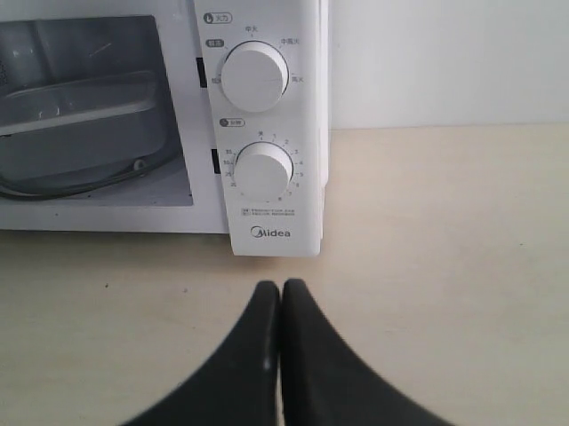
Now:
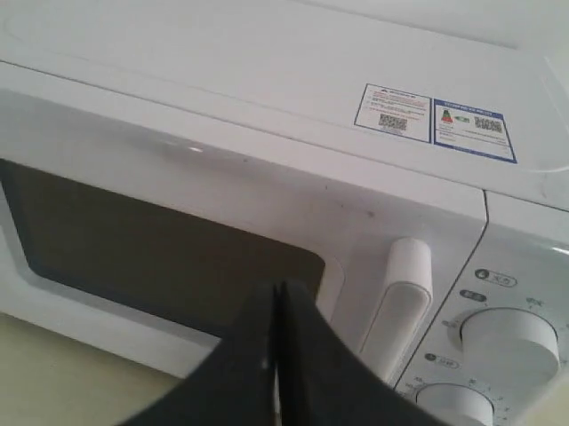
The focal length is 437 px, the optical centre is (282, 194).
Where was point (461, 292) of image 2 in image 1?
[207, 43]
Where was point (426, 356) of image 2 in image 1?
[221, 123]
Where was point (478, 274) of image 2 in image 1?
[206, 20]
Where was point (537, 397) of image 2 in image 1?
[307, 128]
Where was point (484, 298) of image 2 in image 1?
[222, 42]
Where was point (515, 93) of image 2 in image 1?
out of view
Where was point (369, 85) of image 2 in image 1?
out of view
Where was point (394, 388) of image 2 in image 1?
[219, 171]
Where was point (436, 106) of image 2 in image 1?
out of view
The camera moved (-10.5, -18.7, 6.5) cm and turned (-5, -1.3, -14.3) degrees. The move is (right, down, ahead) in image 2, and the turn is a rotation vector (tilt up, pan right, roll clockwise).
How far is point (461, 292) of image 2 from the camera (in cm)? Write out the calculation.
Match in image 1: (207, 43)
Lens distortion: small
With the camera's turn undone = (207, 43) rotated by (5, 1.3, 14.3) degrees = (260, -14)
Parallax in y = -14 − 292 = -306 px
Pixels from centre = -14 − 194 = -208 px
Depth = (focal length × move down − pixels from centre × move ahead) ÷ parallax = (437 × (-18.7) − (-208) × 6.5) ÷ (-306) = (-8171.9 − (-1352)) ÷ (-306) = -6819.9 ÷ (-306) = 22.3 cm
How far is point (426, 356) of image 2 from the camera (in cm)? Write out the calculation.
Match in image 1: (221, 123)
Lens distortion: small
With the camera's turn undone = (221, 123) rotated by (5, 1.3, 14.3) degrees = (254, 72)
Parallax in y = 72 − 356 = -284 px
Pixels from centre = 72 − 194 = -122 px
Depth = (focal length × move down − pixels from centre × move ahead) ÷ parallax = (437 × (-18.7) − (-122) × 6.5) ÷ (-284) = (-8171.9 − (-793)) ÷ (-284) = -7378.9 ÷ (-284) = 26.0 cm
